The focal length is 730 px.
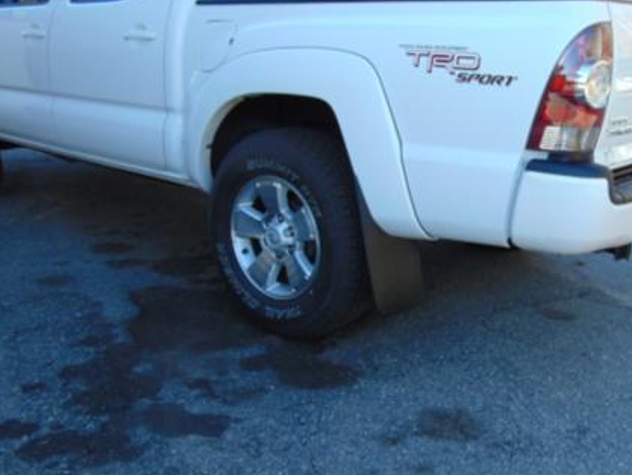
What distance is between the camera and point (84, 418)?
2.71 metres

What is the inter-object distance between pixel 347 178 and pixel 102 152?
1.72 metres

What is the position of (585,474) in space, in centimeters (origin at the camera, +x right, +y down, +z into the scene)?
(90, 78, 244)

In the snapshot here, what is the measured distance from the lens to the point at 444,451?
100 inches

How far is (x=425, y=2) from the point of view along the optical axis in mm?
2561

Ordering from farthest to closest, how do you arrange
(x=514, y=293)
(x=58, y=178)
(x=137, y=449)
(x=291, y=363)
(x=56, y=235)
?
1. (x=58, y=178)
2. (x=56, y=235)
3. (x=514, y=293)
4. (x=291, y=363)
5. (x=137, y=449)

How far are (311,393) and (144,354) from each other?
784 millimetres

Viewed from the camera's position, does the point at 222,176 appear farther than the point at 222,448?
Yes

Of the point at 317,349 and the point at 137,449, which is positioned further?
the point at 317,349

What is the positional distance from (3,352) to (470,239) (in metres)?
2.04

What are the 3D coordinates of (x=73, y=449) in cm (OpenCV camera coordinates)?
(-82, 72, 253)

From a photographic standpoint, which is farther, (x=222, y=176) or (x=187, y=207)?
(x=187, y=207)

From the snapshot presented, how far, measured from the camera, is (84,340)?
3.32 m

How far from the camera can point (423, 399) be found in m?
2.88

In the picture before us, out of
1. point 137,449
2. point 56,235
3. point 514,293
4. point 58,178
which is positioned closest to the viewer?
point 137,449

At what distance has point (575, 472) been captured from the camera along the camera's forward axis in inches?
96.3

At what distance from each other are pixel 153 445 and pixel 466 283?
6.88 feet

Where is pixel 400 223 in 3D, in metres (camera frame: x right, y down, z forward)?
(0.32, -0.05, 2.77)

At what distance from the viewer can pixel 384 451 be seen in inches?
100

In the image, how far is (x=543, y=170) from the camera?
93.6 inches

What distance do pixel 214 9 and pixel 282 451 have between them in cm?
195

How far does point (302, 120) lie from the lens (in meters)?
3.29

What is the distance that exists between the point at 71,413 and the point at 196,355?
61 cm
